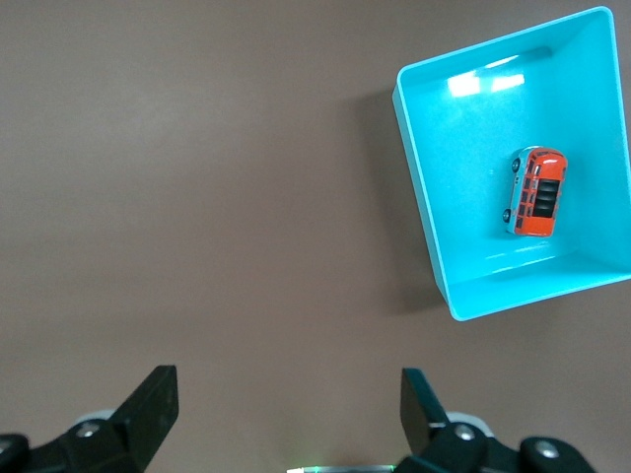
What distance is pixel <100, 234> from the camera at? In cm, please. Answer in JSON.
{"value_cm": 58.0}
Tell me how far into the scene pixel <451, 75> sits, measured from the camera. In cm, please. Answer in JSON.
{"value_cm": 51.4}
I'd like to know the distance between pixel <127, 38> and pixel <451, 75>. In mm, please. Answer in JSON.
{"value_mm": 447}
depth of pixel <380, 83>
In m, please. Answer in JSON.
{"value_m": 0.527}
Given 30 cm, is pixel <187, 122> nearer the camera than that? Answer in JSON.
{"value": false}
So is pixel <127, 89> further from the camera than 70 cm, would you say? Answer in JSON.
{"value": false}
